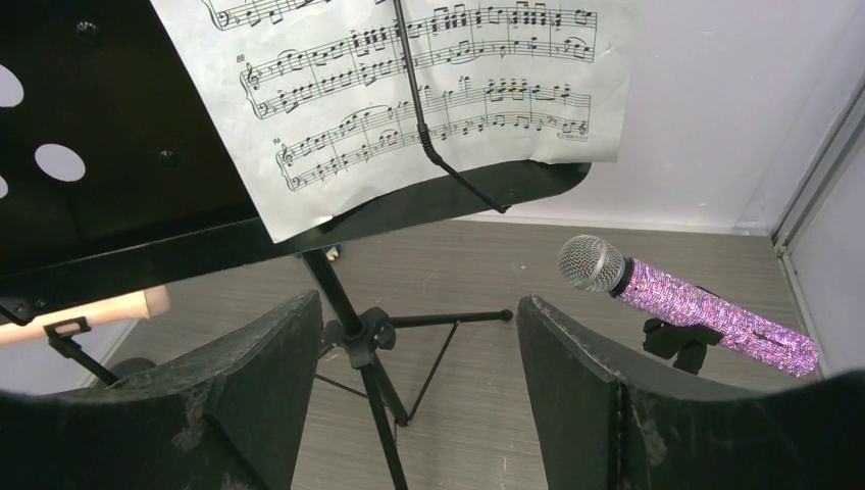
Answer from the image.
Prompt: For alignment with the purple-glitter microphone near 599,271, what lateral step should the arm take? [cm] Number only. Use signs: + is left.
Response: -15.1

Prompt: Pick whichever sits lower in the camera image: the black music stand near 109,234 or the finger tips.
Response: the finger tips

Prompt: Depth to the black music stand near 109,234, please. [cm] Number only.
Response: 26.0

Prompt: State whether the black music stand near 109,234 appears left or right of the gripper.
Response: left

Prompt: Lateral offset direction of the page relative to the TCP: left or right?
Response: left

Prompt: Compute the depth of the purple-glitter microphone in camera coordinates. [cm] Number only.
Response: 37.8

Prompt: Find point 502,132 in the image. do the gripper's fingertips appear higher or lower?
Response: lower

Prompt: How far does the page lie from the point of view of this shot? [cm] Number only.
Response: 20.6

